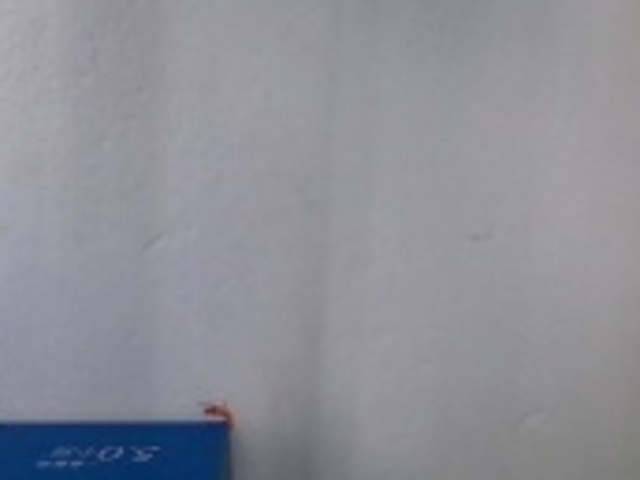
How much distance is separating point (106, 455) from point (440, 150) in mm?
136

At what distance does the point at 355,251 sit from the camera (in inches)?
10.05

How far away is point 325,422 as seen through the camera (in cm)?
26.2

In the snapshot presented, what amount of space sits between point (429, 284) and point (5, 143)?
0.14 m

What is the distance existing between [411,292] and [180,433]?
0.09 m

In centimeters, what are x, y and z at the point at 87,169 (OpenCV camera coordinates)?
(-7.3, -2.2, 24.9)

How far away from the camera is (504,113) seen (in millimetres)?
252

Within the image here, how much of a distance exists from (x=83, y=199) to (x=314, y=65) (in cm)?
8.3

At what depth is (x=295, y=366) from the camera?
259 millimetres

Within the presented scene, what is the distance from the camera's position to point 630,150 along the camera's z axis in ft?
0.83

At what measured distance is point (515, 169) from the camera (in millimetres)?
254

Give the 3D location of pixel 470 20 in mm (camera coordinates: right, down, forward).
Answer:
(45, -66, 248)

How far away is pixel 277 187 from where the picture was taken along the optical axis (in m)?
0.25

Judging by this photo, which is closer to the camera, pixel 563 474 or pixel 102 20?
pixel 102 20

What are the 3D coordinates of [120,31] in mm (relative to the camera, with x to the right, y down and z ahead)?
(-61, -64, 245)

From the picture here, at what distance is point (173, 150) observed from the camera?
0.820 ft

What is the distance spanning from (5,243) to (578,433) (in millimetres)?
194

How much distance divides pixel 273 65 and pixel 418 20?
4.6cm

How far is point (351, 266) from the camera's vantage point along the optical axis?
0.26m
